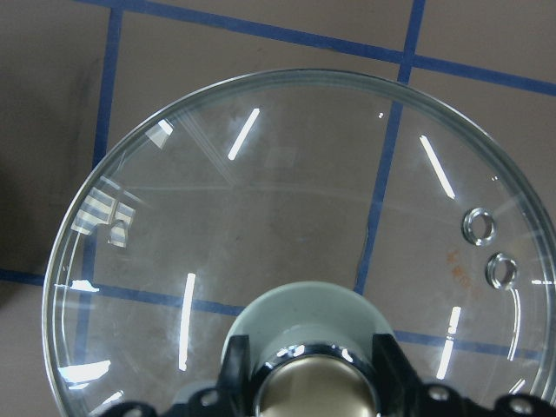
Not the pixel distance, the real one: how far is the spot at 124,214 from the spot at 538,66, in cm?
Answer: 34.7 cm
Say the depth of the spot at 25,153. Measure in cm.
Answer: 32.7 cm
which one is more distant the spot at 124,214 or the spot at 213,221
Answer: the spot at 213,221
